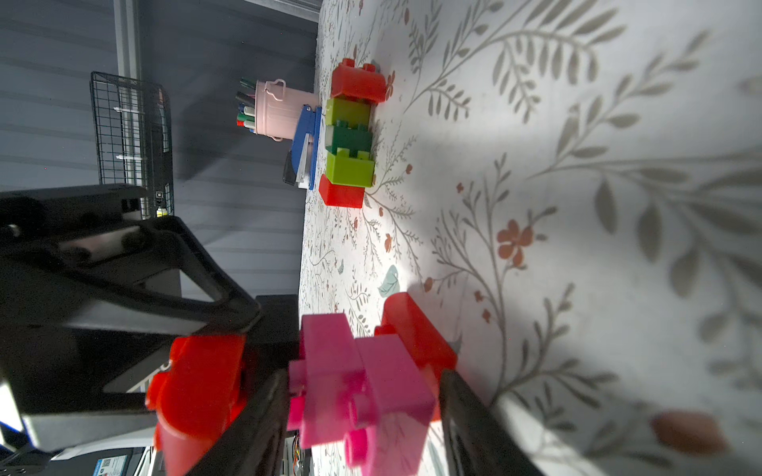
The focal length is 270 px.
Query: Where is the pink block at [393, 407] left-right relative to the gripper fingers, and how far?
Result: Around 0.3 inches right.
